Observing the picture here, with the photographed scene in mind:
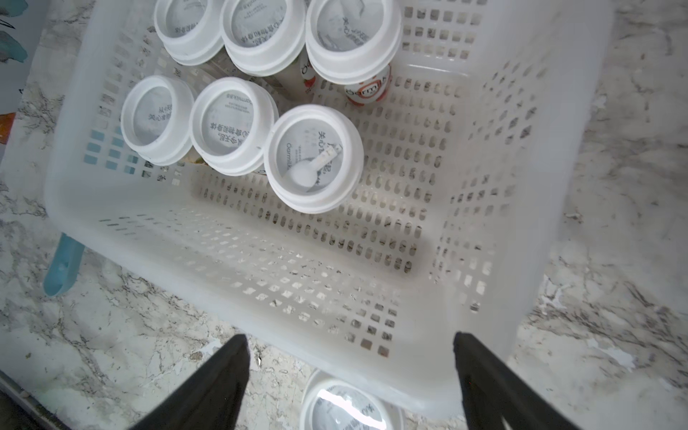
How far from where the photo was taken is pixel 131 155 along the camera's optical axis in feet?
0.747

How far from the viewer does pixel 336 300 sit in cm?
17.3

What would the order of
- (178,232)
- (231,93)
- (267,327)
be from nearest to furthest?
1. (267,327)
2. (231,93)
3. (178,232)

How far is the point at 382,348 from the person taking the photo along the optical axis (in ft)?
0.459

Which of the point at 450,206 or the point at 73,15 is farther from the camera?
the point at 73,15

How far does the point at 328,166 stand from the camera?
6.62 inches

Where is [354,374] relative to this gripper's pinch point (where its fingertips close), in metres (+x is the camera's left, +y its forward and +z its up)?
(-0.004, 0.033, -0.029)

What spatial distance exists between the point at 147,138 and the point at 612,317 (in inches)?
15.76

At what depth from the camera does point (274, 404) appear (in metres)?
0.246

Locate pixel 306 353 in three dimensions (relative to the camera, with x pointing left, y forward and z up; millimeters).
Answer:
(22, 135, -73)

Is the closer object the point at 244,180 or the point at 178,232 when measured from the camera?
the point at 178,232

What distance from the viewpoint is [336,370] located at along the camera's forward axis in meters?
0.131

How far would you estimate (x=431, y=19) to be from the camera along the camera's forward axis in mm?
193

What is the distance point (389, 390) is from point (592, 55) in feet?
0.599

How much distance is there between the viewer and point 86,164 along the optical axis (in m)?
0.201

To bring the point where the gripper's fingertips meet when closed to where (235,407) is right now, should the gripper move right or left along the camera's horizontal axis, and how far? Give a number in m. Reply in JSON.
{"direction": "left", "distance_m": 0.041}

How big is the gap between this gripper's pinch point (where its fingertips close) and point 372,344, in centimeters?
5.1

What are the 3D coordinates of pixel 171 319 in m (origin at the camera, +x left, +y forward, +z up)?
(0.206, 0.283, -0.117)

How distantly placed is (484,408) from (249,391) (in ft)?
0.835

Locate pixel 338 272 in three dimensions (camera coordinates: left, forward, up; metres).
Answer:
(0.007, 0.217, -0.050)

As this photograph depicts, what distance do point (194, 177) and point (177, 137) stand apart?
10.0cm

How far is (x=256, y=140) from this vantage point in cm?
17.6

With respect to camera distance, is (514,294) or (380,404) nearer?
(514,294)

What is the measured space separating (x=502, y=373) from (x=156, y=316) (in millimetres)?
356

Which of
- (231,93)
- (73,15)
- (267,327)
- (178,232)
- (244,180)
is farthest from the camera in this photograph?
(73,15)

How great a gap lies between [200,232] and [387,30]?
8.37 inches

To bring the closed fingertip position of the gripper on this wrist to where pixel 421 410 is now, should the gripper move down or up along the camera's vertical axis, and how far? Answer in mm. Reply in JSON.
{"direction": "down", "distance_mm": 40}
